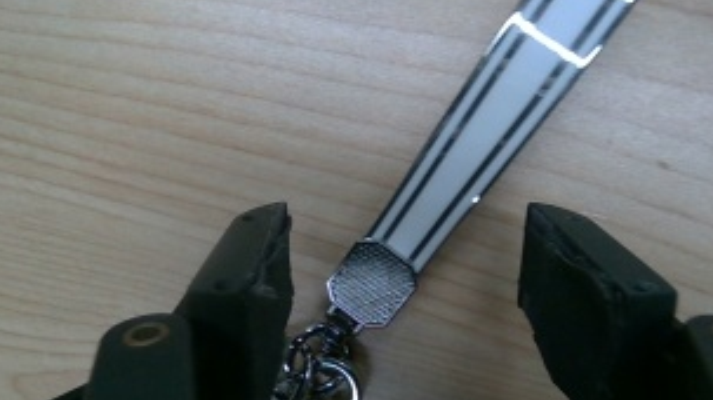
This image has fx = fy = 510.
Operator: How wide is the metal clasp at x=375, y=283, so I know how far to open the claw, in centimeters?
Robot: 1.6 cm
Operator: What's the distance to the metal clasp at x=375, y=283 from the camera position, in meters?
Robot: 0.114 m
